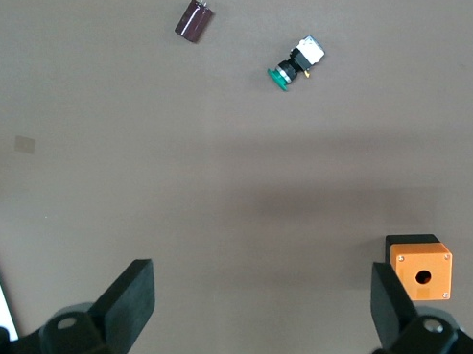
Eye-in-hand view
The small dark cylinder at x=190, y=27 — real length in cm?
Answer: roughly 5.4 cm
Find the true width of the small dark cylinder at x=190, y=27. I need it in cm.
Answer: roughly 3.1 cm
